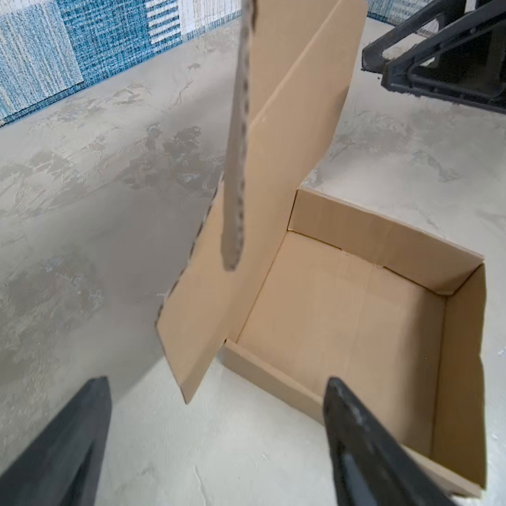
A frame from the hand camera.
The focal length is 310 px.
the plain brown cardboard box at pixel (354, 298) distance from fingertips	9 in
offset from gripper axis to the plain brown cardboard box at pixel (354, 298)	right: 5 in, then down: 4 in
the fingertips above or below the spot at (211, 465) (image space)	above
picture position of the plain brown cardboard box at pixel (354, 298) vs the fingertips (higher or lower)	higher
